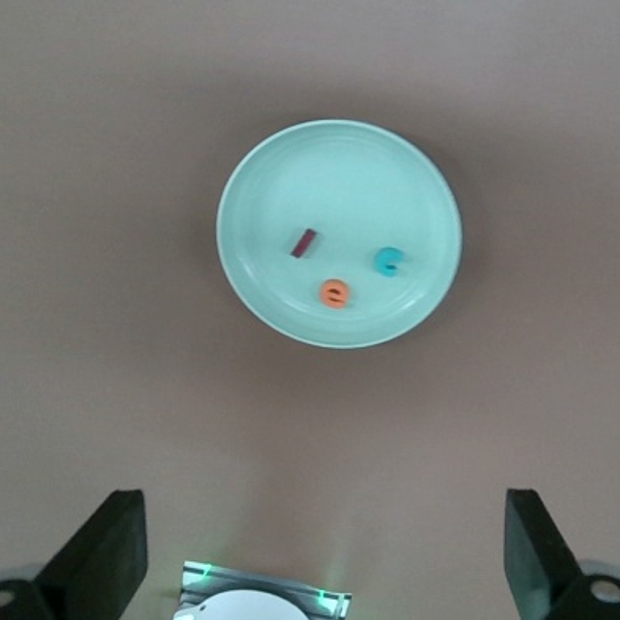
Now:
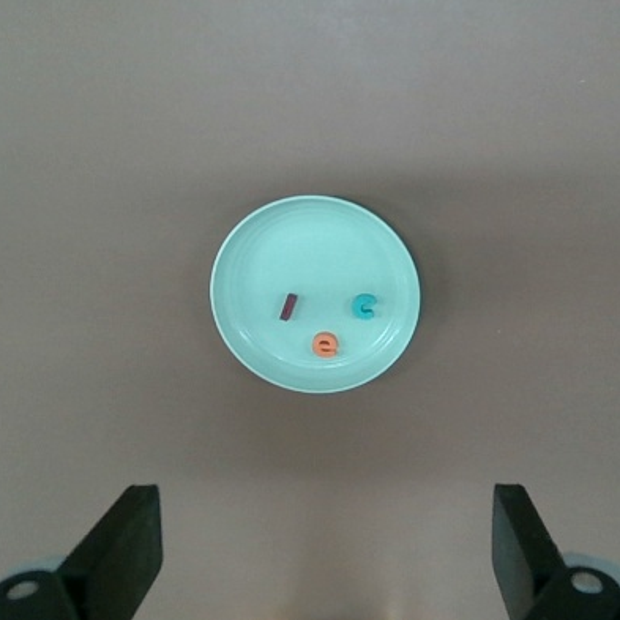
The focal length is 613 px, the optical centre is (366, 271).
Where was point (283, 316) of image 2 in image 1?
[295, 252]
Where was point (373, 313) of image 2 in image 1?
[396, 271]
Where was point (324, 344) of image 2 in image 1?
[333, 293]
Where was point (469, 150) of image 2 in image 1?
[554, 113]
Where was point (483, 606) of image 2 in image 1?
[432, 584]
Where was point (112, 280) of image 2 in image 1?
[106, 167]
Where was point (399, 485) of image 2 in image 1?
[376, 454]
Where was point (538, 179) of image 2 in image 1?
out of view
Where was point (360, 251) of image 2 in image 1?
[400, 200]
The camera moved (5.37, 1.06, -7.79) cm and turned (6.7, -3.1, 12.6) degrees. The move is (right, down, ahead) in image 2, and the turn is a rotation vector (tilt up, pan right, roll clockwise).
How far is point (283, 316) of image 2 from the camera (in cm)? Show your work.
Match in image 1: (295, 252)
Lens distortion: small
Corrected for the turn = (295, 252) rotated by (-6.7, 3.1, -12.6) degrees = (333, 336)
Shift in x = 333 − 283 = 50 px
Pixels from centre = 333 − 366 = -33 px
Depth = (focal length × move right − pixels from centre × move ahead) ÷ shift = (613 × 5.37 − (-33) × (-7.79)) ÷ 50 = (3291.81 − 257.07) ÷ 50 = 3034.74 ÷ 50 = 60.7 cm
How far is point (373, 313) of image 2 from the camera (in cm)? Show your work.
Match in image 1: (396, 271)
Lens distortion: small
Corrected for the turn = (396, 271) rotated by (-6.7, 3.1, -12.6) degrees = (437, 332)
Shift in x = 437 − 373 = 64 px
Pixels from centre = 437 − 366 = 71 px
Depth = (focal length × move right − pixels from centre × move ahead) ÷ shift = (613 × 5.37 − 71 × (-7.79)) ÷ 64 = (3291.81 − (-553.09)) ÷ 64 = 3844.9 ÷ 64 = 60.1 cm
